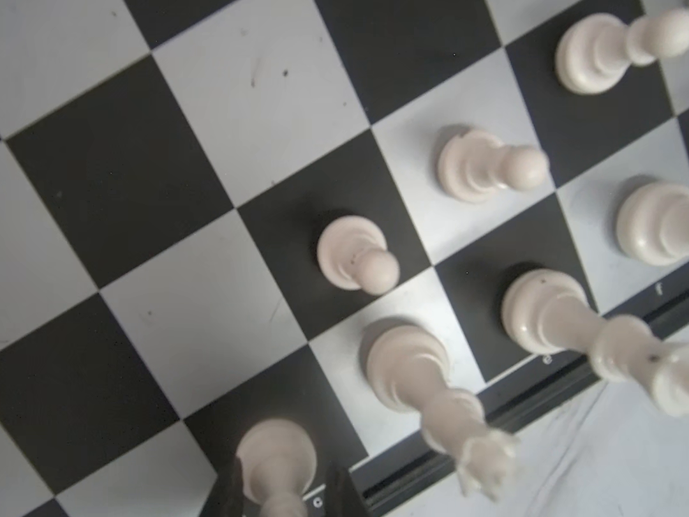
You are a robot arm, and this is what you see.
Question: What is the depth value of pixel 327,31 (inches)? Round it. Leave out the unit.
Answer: 4

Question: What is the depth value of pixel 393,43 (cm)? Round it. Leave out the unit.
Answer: 10

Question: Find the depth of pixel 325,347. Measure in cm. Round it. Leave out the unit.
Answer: 11

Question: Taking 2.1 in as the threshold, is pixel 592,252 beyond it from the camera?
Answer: yes

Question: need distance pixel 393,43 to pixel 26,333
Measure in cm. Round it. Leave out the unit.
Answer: 10

